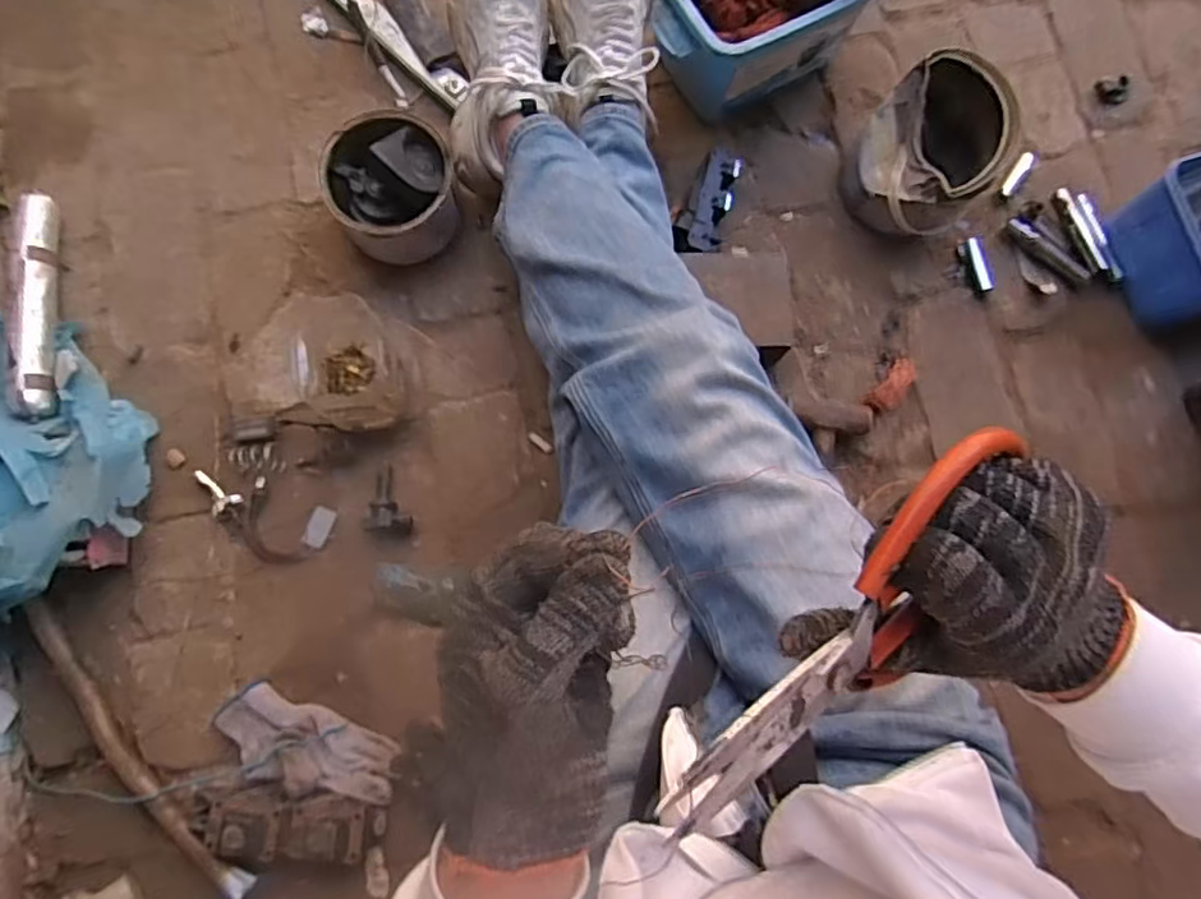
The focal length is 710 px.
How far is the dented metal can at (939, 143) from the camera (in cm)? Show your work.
Endpoints: (1000, 71), (864, 226)
Physical size ≈ 24.0 cm
Size in pixels = √((1000 − 864)² + (226 − 71)²) = 206 px
Depth = focal length × physical size ÷ size in pixels = 710 × 24.0 ÷ 206 = 82.7 cm
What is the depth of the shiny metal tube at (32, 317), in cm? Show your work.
Endpoints: (33, 192), (32, 417)
Physical size ≈ 26.6 cm
Size in pixels = √((33 − 32)² + (417 − 192)²) = 225 px
Depth = focal length × physical size ÷ size in pixels = 710 × 26.6 ÷ 225 = 83.9 cm
